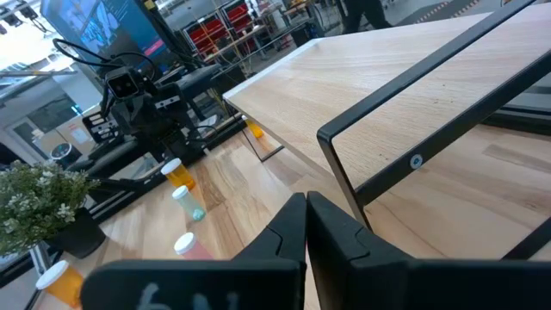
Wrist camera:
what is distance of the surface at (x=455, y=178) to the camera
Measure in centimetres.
It's roughly 29.1 cm from the lens.
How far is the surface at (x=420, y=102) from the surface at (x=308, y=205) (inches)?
Around 4.3 in, point to point.
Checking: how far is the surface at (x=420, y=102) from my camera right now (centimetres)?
Looks like 15.9 cm.
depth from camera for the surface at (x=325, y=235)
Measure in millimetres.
That's 74 mm.
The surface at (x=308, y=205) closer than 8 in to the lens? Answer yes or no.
Yes
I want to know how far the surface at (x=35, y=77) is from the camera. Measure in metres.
4.035 m from the camera.
